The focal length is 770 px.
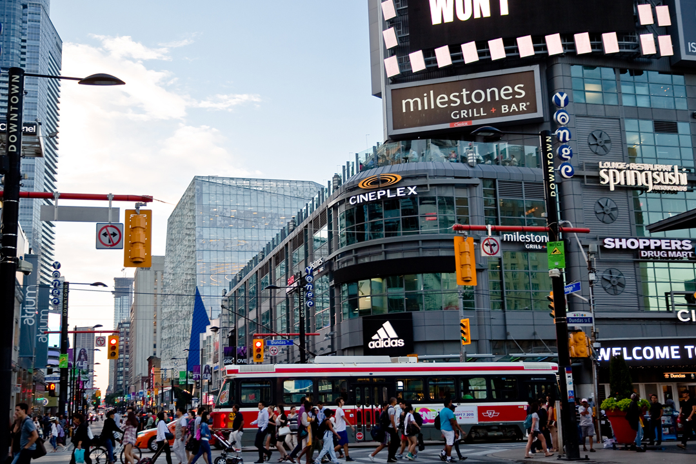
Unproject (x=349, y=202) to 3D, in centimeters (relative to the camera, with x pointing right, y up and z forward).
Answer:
(9, 214, 5535)

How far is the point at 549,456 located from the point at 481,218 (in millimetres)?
31237

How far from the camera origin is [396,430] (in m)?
23.8

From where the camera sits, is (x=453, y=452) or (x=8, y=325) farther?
(x=453, y=452)

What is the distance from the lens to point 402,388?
3346 cm

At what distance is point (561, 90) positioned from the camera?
55382 mm

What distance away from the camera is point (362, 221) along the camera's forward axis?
5459cm

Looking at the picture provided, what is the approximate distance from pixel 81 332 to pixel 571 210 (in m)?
33.4

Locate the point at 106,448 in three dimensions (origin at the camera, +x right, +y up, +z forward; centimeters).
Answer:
(-745, -670, 2376)

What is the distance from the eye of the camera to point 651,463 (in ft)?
61.6

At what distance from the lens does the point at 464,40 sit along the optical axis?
5724cm

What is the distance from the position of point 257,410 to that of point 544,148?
16.4 m

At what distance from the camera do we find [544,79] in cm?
5660

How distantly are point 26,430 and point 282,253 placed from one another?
62.1 m

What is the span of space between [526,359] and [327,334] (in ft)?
52.7

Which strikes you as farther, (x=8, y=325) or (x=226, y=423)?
(x=226, y=423)

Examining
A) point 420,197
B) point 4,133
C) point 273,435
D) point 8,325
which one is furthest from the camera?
point 420,197

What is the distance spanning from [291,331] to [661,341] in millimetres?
31816

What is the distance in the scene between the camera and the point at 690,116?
56954 mm

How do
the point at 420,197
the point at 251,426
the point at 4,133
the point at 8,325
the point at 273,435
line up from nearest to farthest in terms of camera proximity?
the point at 8,325, the point at 273,435, the point at 251,426, the point at 4,133, the point at 420,197

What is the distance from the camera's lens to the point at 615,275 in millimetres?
53677

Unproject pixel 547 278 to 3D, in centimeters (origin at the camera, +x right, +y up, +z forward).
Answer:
(1421, -330, 5459)

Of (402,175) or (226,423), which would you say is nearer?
(226,423)
